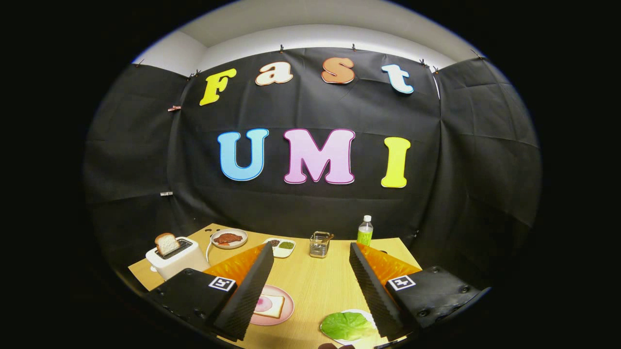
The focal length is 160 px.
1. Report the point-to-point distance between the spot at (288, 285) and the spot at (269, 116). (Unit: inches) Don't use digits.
thirty-six inches
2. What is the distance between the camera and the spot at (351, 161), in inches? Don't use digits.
thirty-two inches
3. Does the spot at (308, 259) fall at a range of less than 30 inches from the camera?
yes
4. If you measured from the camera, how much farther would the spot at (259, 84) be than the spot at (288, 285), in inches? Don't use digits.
fourteen inches
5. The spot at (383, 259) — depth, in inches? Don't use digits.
four inches
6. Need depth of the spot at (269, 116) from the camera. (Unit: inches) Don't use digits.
thirty-one inches
